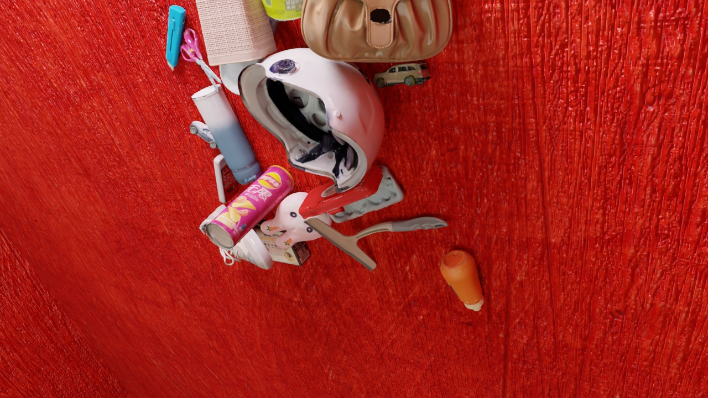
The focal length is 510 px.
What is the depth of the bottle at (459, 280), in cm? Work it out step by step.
Opposite edges: (447, 253), (483, 304)
Physical span ≈ 12.1 cm
Apparent span = √((483 - 447)² + (304 - 253)²) = 62 px
Depth = focal length × physical span / apparent span = 510 × 12.1 / 62 = 99.5 cm
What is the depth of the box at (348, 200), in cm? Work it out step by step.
Opposite edges: (302, 216), (397, 181)
Physical span ≈ 19.8 cm
Apparent span = √((397 - 302)² + (216 - 181)²) = 101 px
Depth = focal length × physical span / apparent span = 510 × 19.8 / 101 = 100.0 cm
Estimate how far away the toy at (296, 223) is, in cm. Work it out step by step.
Opposite edges: (307, 193), (268, 235)
Physical span ≈ 12.5 cm
Apparent span = √((307 - 268)² + (235 - 193)²) = 57 px
Depth = focal length × physical span / apparent span = 510 × 12.5 / 57 = 111.8 cm
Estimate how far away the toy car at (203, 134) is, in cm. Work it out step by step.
Opposite edges: (189, 126), (217, 147)
Physical span ≈ 7.6 cm
Apparent span = √((217 - 189)² + (147 - 126)²) = 35 px
Depth = focal length × physical span / apparent span = 510 × 7.6 / 35 = 110.7 cm
